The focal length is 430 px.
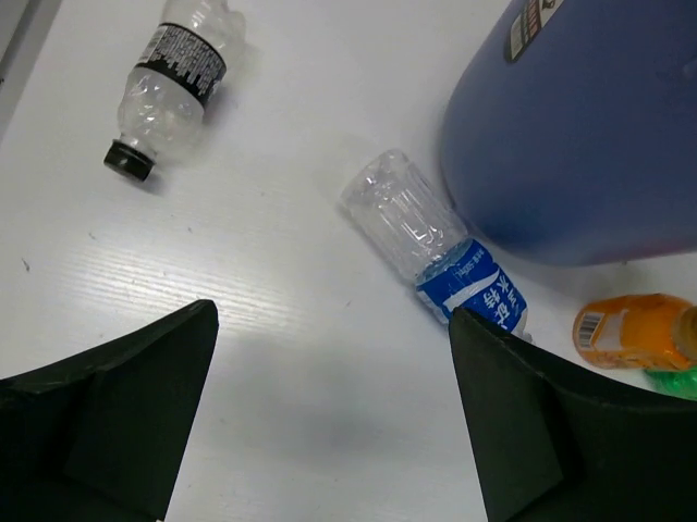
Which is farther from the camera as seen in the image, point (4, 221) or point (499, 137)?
point (4, 221)

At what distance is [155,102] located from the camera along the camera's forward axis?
30.4cm

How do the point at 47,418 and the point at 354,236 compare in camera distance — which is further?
the point at 354,236

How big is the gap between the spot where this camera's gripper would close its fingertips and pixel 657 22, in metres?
0.156

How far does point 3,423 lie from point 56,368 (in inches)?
1.14

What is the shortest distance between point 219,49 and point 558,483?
1.173 ft

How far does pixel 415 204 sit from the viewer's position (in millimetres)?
347

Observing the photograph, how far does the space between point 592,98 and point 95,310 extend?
33.9cm

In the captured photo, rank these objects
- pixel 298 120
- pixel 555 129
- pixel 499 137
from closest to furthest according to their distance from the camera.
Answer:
pixel 555 129, pixel 499 137, pixel 298 120

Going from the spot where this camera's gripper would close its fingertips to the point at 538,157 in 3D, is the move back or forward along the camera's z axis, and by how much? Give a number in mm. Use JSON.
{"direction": "forward", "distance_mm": 94}

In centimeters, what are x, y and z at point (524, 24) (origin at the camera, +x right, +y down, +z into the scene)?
(9.7, -13.3, 23.3)

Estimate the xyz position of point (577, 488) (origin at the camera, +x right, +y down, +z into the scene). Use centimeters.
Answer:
(3.7, 3.6, 6.8)

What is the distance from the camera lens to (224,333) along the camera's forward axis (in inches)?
13.00

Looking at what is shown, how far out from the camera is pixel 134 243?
0.327m

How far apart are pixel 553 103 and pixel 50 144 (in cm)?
35.2

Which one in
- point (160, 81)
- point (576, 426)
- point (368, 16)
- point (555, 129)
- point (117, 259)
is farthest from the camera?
point (368, 16)

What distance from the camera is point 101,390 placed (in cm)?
8.2

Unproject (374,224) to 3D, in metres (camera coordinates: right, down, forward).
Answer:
(0.021, -0.033, 0.353)

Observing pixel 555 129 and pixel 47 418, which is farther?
pixel 555 129

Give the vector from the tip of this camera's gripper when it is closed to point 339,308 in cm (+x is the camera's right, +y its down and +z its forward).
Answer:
(-0.2, 1.9, 20.2)

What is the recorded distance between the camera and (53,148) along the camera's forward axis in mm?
326

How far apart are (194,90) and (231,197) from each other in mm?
83

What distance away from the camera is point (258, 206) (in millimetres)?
352

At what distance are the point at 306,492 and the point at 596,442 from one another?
308 mm

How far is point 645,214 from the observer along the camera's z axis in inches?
8.84

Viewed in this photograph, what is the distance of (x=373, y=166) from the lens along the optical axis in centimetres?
35.5

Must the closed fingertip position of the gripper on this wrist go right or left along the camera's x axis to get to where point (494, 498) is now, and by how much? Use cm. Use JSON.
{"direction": "right", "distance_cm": 4.1}
